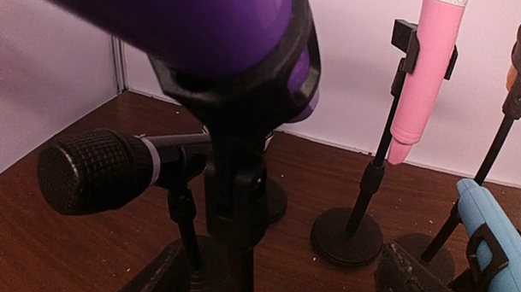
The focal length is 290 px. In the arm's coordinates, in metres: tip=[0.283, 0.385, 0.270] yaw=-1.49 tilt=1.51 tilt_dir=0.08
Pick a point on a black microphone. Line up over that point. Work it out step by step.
Black microphone: pixel (94, 172)
Spot straight below the gripper: below the picture
Gap right in the picture ≈ -0.085 m
Gap up in the picture ≈ 0.028 m
Picture right, in the arm's axes = (cos(yaw), sin(yaw)) = (cos(-1.49), sin(-1.49)) = (0.081, -0.997)
Picture up, in the arm's axes = (-sin(yaw), cos(yaw)) = (0.997, 0.081)
Move = gap right · picture right + gap up · picture up = -0.085 · (0.081, -0.997) + 0.028 · (0.997, 0.081) = (0.021, 0.087) m
Target = tip + move = (0.283, 0.385) + (0.021, 0.087) = (0.304, 0.472) m
Length of the move = √(0.021² + 0.087²) = 0.089 m
Already lined up (within 0.02 m)? 0.089 ≥ 0.02, so no
